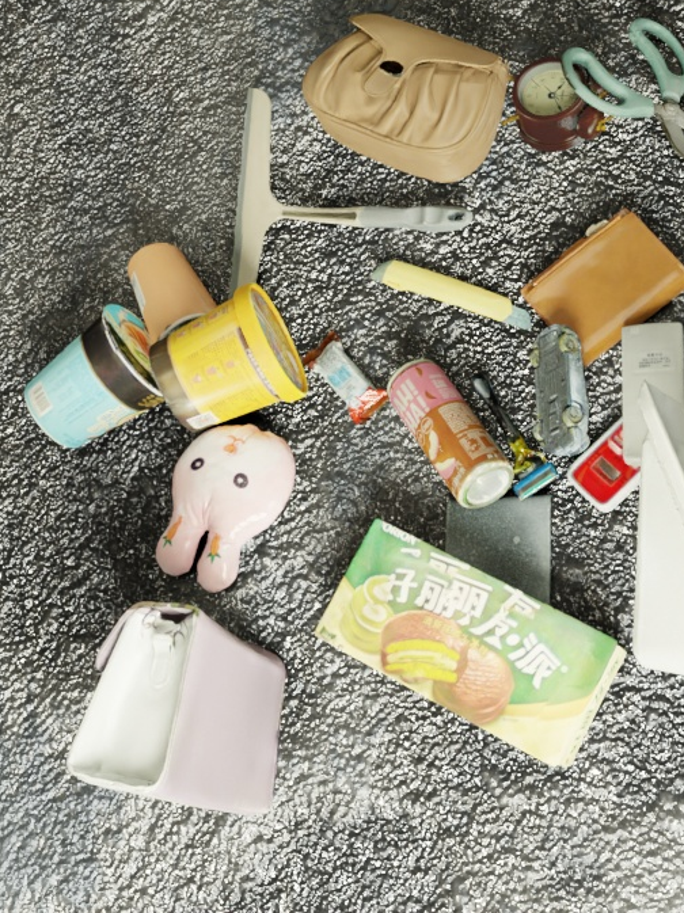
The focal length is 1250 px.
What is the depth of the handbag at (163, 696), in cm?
101.9
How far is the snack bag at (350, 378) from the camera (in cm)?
120.0
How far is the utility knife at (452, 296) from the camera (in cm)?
121.1
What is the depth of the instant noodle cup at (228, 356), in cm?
118.2
